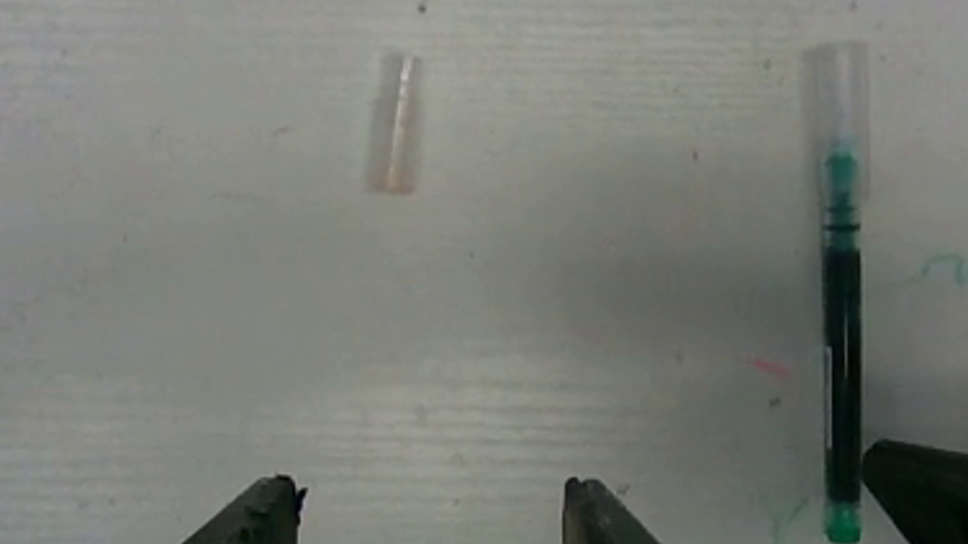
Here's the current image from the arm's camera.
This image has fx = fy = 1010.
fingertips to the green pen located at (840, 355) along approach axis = 10.2 centimetres.
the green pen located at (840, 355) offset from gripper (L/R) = Right: 10.5 centimetres.
